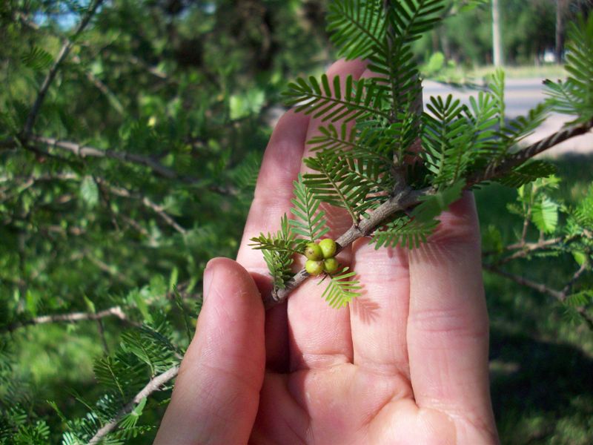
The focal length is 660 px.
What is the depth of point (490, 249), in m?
0.287
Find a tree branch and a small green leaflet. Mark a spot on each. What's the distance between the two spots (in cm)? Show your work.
Tree branch: pixel (353, 235), depth: about 20.1 cm
Small green leaflet: pixel (279, 251), depth: about 21.4 cm
Offset across the image: about 2.4 cm
Depth offset = 21.4 - 20.1 = 1.3 cm
Total distance = sqrt(offset across the image^2 + depth offset^2) = sqrt(2.4^2 + 1.3^2) = 2.7 cm
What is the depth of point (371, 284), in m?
0.226
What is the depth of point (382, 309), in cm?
22.6
